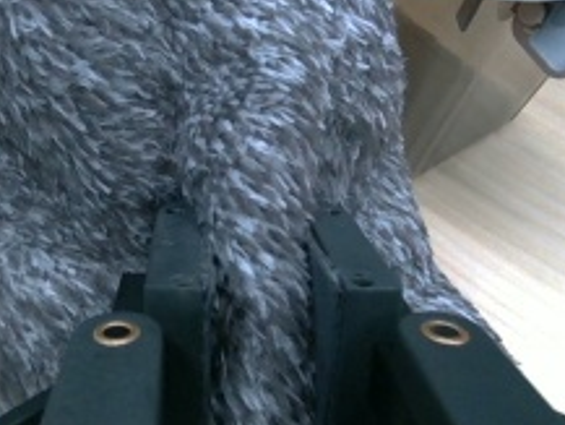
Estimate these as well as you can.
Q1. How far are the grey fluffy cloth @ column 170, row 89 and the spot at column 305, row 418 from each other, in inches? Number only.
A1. 2.1

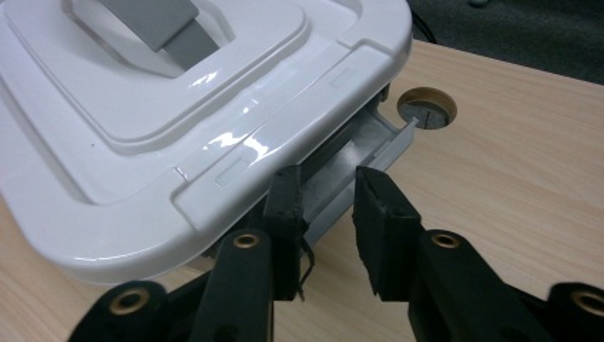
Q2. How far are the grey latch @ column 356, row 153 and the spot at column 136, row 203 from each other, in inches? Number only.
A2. 3.2

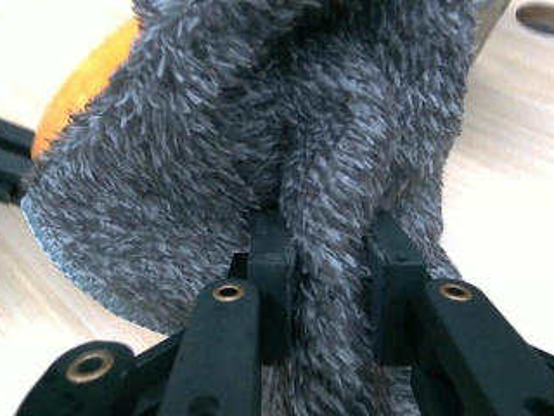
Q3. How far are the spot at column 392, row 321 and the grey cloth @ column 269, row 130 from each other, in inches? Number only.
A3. 2.0

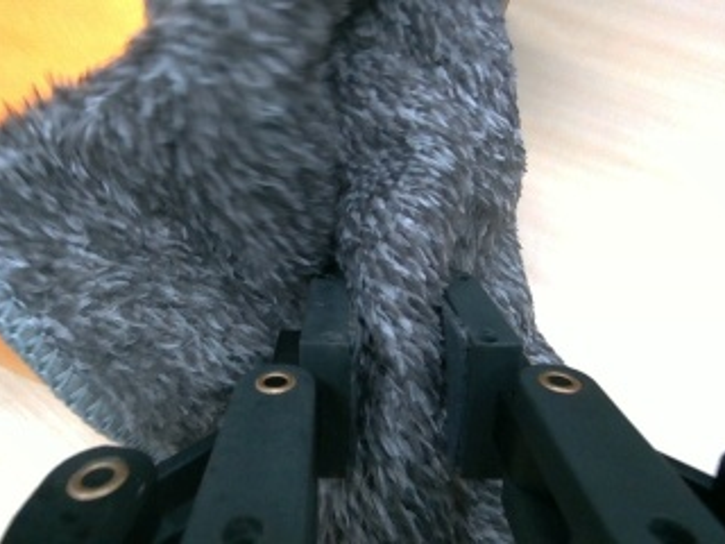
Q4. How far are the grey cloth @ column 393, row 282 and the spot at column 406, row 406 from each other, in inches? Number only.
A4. 0.8

